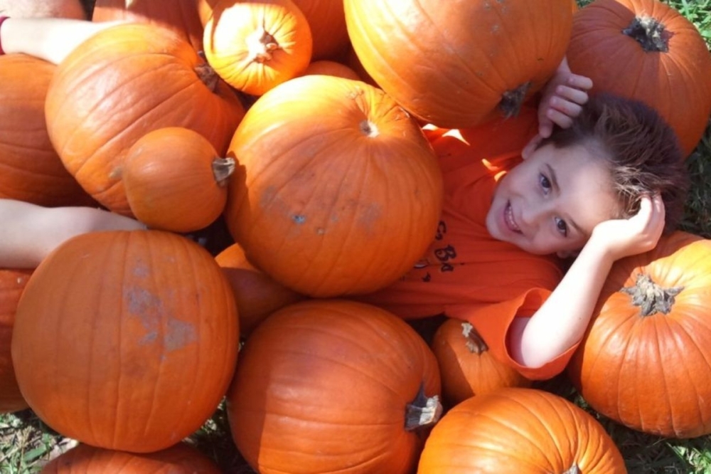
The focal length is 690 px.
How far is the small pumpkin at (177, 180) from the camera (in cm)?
191.7
